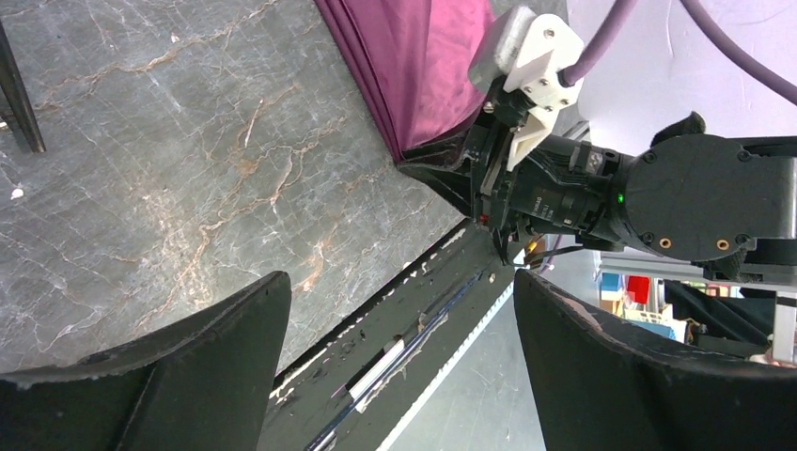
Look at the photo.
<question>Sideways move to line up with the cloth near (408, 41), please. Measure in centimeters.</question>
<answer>0.7 cm to the right</answer>
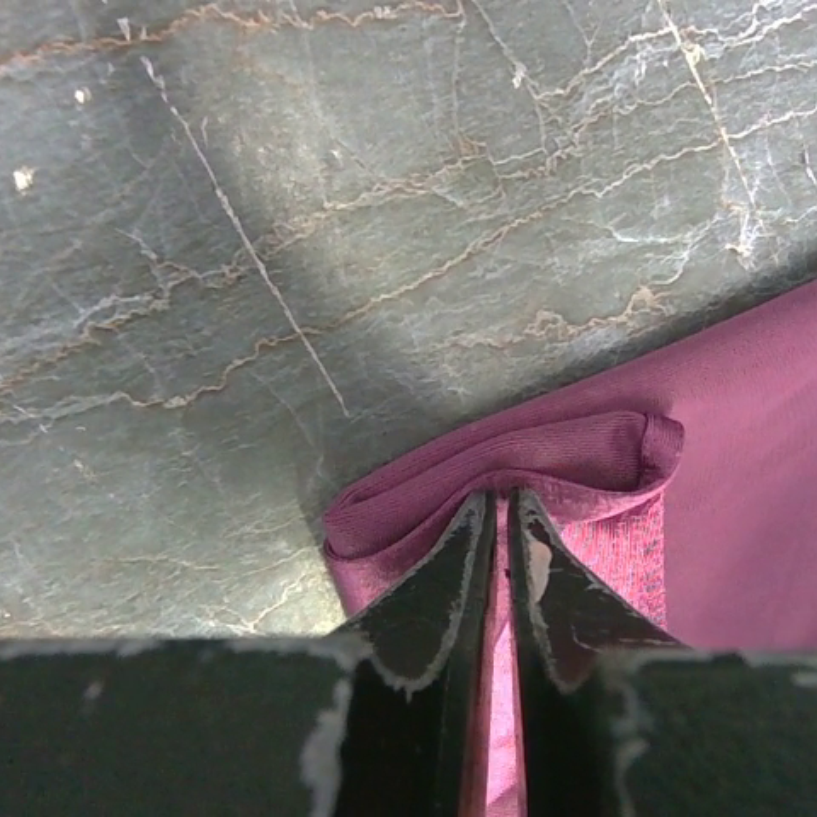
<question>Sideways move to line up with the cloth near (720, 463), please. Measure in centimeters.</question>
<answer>5.6 cm to the right</answer>
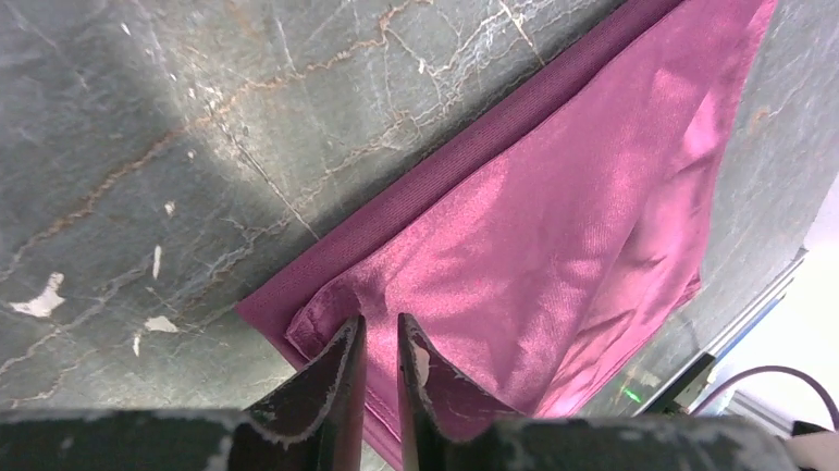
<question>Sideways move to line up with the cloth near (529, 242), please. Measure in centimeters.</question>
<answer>5.9 cm to the right</answer>
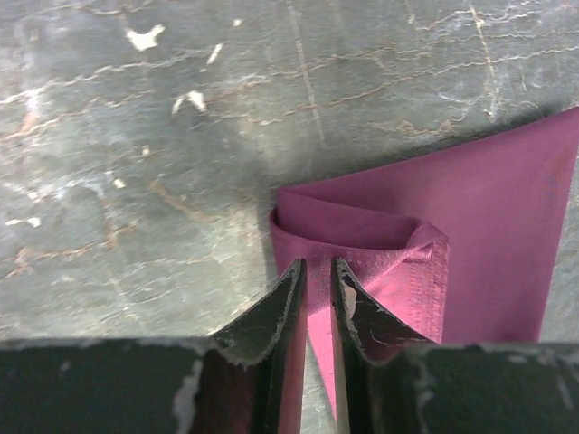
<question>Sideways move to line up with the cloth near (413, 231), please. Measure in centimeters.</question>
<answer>4.1 cm to the right</answer>
